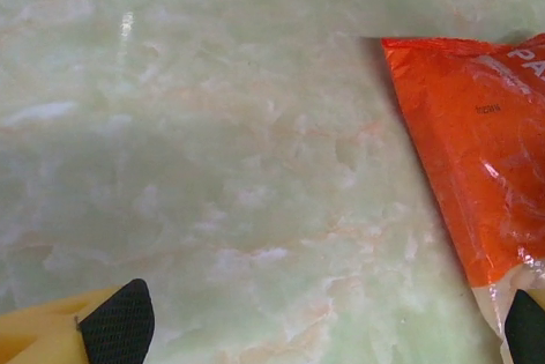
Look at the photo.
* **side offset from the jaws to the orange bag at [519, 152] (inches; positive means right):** 4.2
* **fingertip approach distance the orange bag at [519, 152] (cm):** 15.5
